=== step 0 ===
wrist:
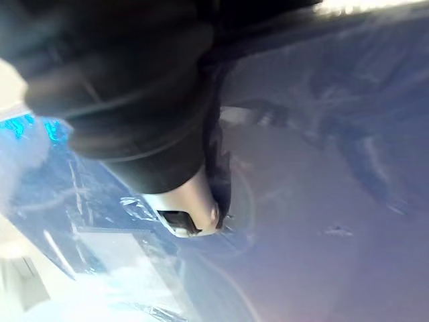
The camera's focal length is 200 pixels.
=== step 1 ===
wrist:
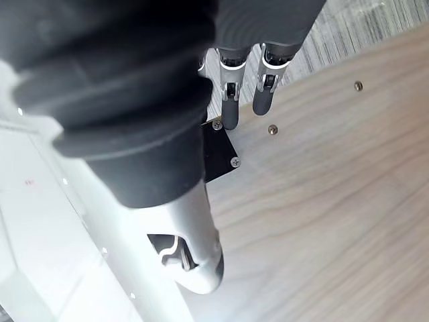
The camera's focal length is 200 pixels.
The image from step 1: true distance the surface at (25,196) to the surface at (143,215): 0.187 m
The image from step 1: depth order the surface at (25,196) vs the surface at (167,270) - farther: The surface at (25,196)
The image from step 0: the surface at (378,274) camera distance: 0.097 m
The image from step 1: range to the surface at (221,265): 0.166 m
